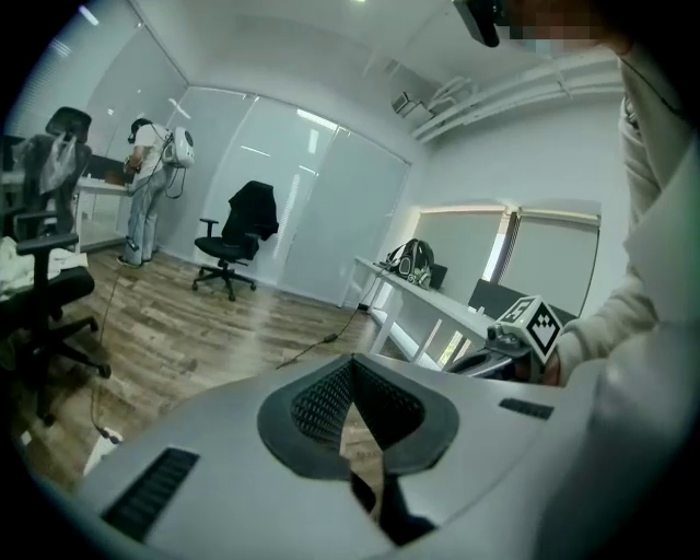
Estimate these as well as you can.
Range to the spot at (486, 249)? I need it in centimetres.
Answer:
The spot at (486, 249) sits about 125 centimetres away.
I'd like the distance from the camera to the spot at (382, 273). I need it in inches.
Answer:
Roughly 53 inches.
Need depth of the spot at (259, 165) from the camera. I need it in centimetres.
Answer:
Its depth is about 157 centimetres.
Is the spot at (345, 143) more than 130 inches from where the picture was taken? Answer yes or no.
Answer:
No
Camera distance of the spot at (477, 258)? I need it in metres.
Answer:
I'd say 1.32 metres.
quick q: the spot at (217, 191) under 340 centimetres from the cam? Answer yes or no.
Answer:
Yes
